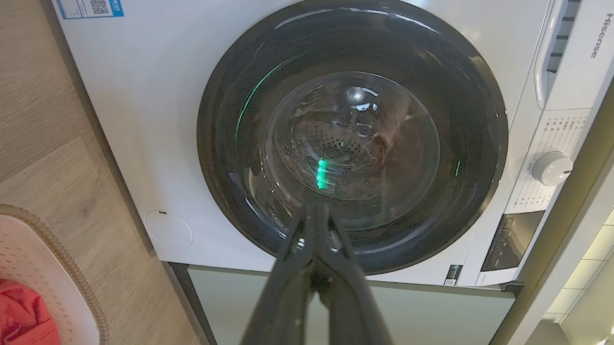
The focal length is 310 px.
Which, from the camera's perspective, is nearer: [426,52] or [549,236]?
[426,52]

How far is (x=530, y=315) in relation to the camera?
2.085 feet

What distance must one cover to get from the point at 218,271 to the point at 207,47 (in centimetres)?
52.4

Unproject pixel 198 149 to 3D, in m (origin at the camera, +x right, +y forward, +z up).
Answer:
(-0.174, 0.510, 0.037)

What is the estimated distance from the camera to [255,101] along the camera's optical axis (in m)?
0.471

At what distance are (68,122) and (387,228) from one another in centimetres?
58.8

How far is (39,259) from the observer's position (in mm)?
379

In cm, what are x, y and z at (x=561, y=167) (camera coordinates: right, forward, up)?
(38.5, 44.2, 0.7)

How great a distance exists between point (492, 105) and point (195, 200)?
0.533m

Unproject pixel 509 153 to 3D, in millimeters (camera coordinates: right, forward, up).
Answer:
(309, 454, 29)

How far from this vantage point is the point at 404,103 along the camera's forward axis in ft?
1.493

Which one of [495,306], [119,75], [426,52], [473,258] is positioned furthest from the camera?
[495,306]

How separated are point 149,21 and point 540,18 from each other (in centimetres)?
51.9

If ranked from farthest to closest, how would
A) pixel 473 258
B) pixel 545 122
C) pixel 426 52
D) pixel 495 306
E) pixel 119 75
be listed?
pixel 495 306 > pixel 473 258 > pixel 119 75 > pixel 545 122 > pixel 426 52

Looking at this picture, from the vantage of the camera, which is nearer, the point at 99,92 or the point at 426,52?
the point at 426,52

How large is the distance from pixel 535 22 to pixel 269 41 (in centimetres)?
33.3

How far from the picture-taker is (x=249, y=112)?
0.481 metres

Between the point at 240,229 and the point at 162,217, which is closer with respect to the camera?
the point at 240,229

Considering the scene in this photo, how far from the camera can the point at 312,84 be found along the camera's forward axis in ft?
1.518

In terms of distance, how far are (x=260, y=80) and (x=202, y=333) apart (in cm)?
94.7

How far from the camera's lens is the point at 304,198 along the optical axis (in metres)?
0.579

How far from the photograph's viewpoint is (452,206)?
50.5cm

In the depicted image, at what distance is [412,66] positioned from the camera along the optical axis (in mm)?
402
